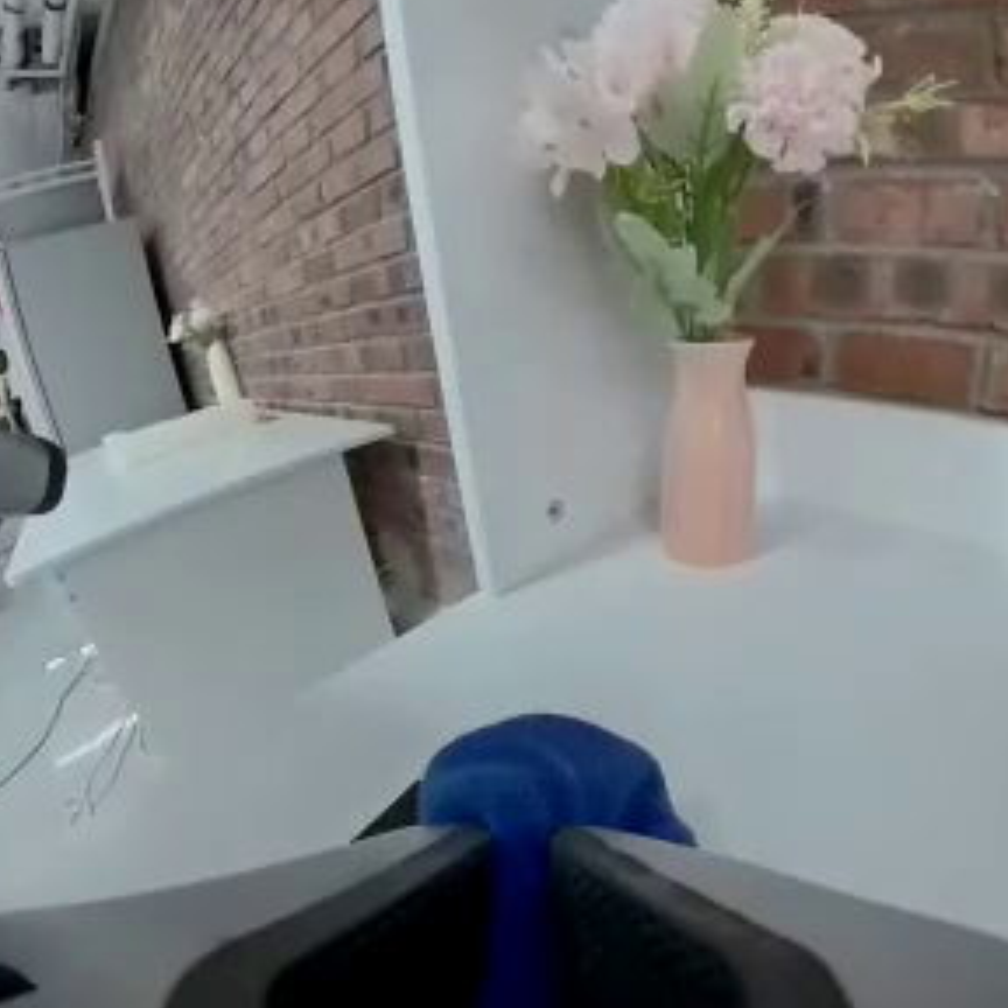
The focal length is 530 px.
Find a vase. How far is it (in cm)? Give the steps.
Location: (708, 484)
Endpoints: (666, 453), (754, 453)
Apparent size = 754 − 666 = 88 px
Physical size ≈ 4.9 cm
Distance from the camera = focal length × physical size / apparent size = 530 × 4.9 / 88 = 29.5 cm
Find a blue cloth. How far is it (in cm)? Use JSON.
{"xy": [530, 764], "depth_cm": 12.0}
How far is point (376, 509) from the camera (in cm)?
110.5
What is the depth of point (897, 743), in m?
0.176
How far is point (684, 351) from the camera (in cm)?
26.3
